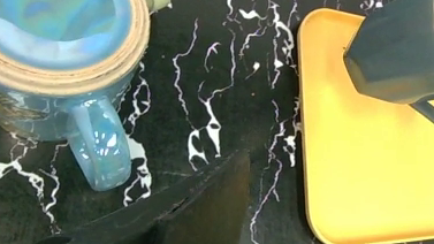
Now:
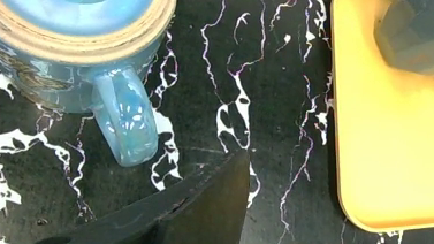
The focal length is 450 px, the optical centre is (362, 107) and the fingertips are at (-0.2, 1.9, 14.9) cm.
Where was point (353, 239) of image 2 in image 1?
out of view
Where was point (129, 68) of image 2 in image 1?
[104, 98]
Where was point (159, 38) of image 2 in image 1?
[133, 70]
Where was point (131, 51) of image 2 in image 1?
[107, 82]
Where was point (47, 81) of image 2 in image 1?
[24, 111]
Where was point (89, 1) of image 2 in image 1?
[67, 38]
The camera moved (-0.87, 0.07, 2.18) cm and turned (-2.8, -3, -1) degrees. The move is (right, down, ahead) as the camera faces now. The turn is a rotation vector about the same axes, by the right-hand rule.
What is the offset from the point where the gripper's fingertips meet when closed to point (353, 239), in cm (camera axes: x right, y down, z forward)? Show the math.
Match in image 1: out of view, so can't triangulate
Estimated depth ~ 36.1 cm
Right of the camera = (x - centre x) * depth / focal length = (353 - 362) * 36.1 / 450 = -0.7 cm
Down from the camera = (y - centre y) * depth / focal length = (239 - 107) * 36.1 / 450 = 10.6 cm
Offset = (right, down, depth) - fingertips = (-0.7, 10.6, 36.1) - (-0.2, 1.9, 14.9) = (-0.5, 8.7, 21.2) cm
Is that point where the fingertips would close? no
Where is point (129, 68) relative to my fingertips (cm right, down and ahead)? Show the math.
Match in image 1: (104, 98)
Lens distortion: small
With the camera's turn undone = (104, 98) rotated by (2.8, 3, 1) degrees = (134, 72)
Parallax in x = 134 - 129 = 5 px, too small to triangulate
Estimated depth ~ 21.1 cm
Right of the camera = (x - centre x) * depth / focal length = (129 - 362) * 21.1 / 450 = -10.9 cm
Down from the camera = (y - centre y) * depth / focal length = (68 - 107) * 21.1 / 450 = -1.8 cm
Offset = (right, down, depth) - fingertips = (-10.9, -1.8, 21.1) - (-0.2, 1.9, 14.9) = (-10.7, -3.7, 6.2) cm
Is that point where the fingertips would close? no
